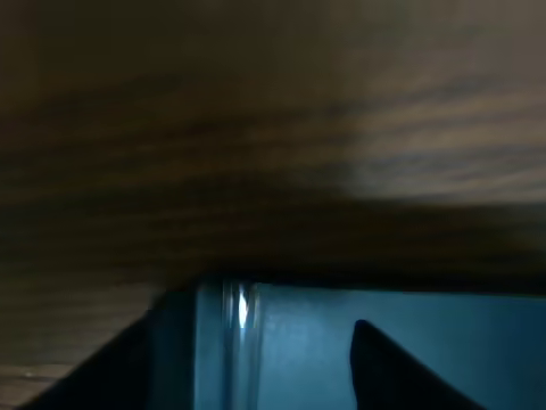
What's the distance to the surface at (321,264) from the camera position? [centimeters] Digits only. 15
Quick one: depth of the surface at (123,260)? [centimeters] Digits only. 14
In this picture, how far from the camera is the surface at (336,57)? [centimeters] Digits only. 14
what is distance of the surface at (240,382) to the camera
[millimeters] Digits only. 149
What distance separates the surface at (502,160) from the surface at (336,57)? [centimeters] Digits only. 8
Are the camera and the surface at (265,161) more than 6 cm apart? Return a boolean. True
